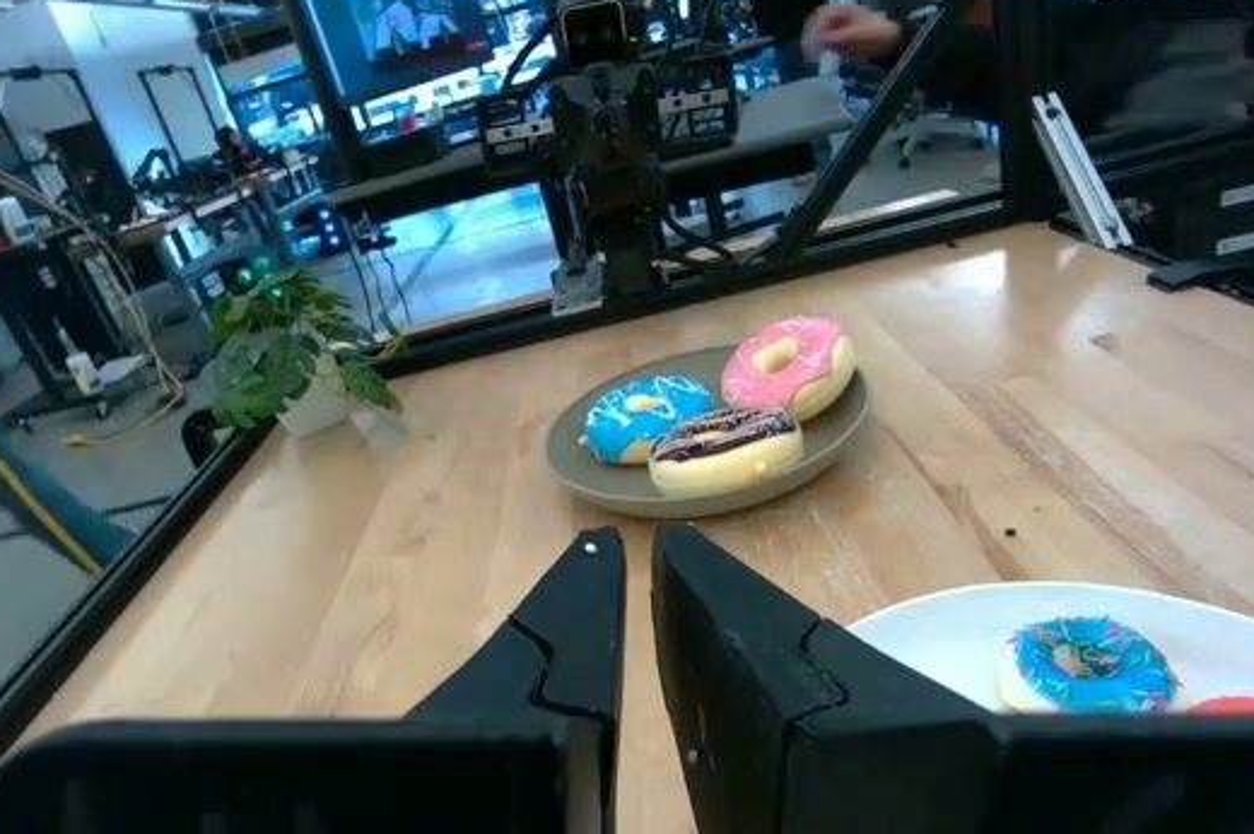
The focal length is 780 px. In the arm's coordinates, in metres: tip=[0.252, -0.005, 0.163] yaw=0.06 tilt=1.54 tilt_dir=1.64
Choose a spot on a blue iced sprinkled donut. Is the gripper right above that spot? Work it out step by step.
Blue iced sprinkled donut: at (1088, 666)
Spot straight below the gripper: below the picture
Gap right in the picture ≈ 0.128 m
Gap up in the picture ≈ 0.107 m
Picture right, in the arm's axes = (cos(yaw), sin(yaw)) = (cos(0.06), sin(0.06)) = (0.998, 0.060)
Picture up, in the arm's axes = (-sin(yaw), cos(yaw)) = (-0.060, 0.998)
Move = gap right × picture right + gap up × picture up = 0.128 × (0.998, 0.060) + 0.107 × (-0.060, 0.998) = (0.121, 0.114) m
Target = tip + move = (0.252, -0.005) + (0.121, 0.114) = (0.373, 0.109) m
Distance to move = √(0.121² + 0.114²) = 0.166 m
Lined up (within 0.02 m)? 0.166 ≥ 0.02, so no
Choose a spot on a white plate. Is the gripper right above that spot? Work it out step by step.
White plate: at (1238, 656)
Spot straight below the gripper: below the picture
Gap right in the picture ≈ 0.167 m
Gap up in the picture ≈ 0.097 m
Picture right, in the arm's axes = (cos(yaw), sin(yaw)) = (cos(0.06), sin(0.06)) = (0.998, 0.060)
Picture up, in the arm's axes = (-sin(yaw), cos(yaw)) = (-0.060, 0.998)
Move = gap right × picture right + gap up × picture up = 0.167 × (0.998, 0.060) + 0.097 × (-0.060, 0.998) = (0.161, 0.107) m
Target = tip + move = (0.252, -0.005) + (0.161, 0.107) = (0.413, 0.102) m
Distance to move = √(0.161² + 0.107²) = 0.193 m
Lined up (within 0.02 m)? 0.193 ≥ 0.02, so no
